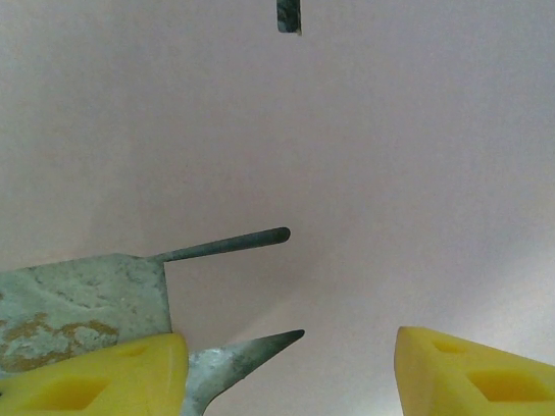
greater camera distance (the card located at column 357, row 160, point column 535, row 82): point column 535, row 82
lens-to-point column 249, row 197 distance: 9cm
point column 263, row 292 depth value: 10cm
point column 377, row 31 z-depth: 9cm
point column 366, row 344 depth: 12cm
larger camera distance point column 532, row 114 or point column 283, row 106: point column 532, row 114
